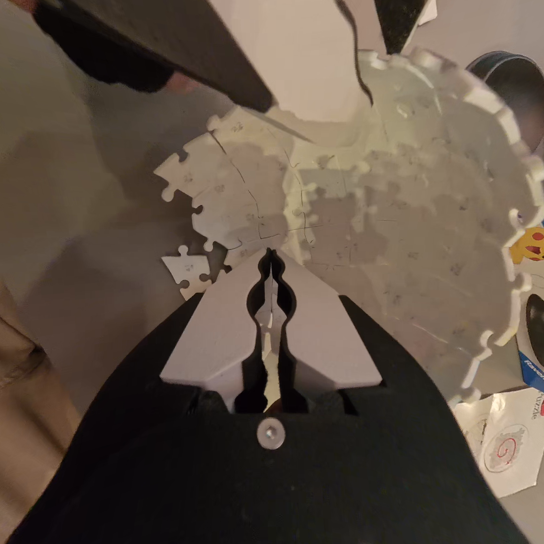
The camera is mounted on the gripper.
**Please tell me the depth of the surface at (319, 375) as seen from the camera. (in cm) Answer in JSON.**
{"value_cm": 6.5}

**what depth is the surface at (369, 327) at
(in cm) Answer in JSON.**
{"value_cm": 8.1}

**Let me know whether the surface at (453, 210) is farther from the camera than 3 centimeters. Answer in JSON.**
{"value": true}

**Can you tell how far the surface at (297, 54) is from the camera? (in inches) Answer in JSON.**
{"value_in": 1.9}

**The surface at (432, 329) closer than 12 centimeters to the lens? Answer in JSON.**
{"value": true}

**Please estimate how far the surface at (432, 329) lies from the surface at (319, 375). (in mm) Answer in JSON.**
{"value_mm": 60}

